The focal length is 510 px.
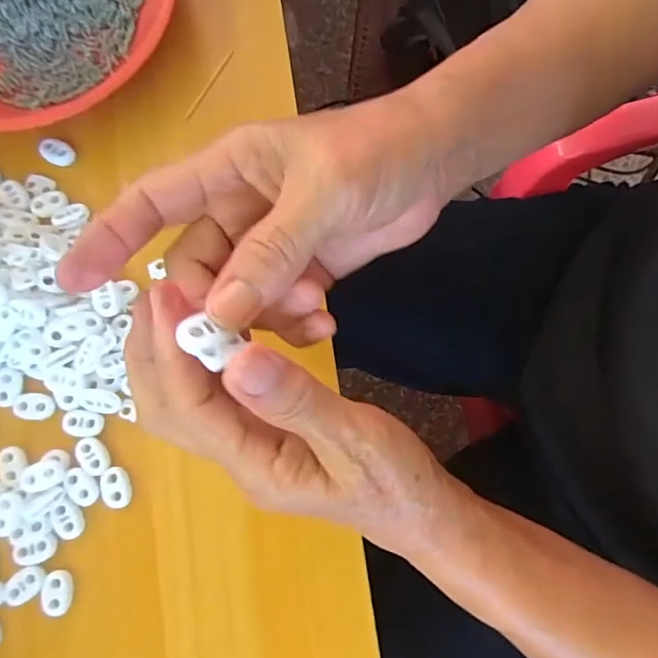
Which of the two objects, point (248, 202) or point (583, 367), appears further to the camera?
point (583, 367)

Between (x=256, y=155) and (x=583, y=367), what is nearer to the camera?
(x=256, y=155)

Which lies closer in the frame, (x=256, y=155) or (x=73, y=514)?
(x=256, y=155)

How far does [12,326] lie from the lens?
29.9 centimetres

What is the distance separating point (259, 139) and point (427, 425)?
67.8 cm

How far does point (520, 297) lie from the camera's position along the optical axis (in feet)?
1.334

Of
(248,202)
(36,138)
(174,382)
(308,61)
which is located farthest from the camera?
(308,61)

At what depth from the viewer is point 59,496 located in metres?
0.287

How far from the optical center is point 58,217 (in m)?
0.328

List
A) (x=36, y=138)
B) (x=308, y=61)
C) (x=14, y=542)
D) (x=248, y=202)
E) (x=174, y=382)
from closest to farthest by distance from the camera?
(x=174, y=382)
(x=248, y=202)
(x=14, y=542)
(x=36, y=138)
(x=308, y=61)

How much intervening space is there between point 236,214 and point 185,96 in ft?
0.757

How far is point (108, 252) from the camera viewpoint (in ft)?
0.655

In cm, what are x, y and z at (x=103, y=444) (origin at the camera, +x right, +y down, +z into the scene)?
(-12.9, 6.7, 29.9)

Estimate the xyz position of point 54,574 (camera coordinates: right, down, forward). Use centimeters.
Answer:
(-14.8, 13.3, 28.0)

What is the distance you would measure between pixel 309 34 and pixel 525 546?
1.006 meters

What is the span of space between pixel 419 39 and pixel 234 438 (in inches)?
19.17

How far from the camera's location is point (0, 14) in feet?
1.200

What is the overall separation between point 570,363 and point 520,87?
21.2cm

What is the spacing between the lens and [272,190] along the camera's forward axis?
0.203 meters

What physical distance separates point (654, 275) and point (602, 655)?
0.659 ft

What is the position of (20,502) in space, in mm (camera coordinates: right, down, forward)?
(-168, 95, 285)

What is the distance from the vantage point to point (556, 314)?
1.292 feet

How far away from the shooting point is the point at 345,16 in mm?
995
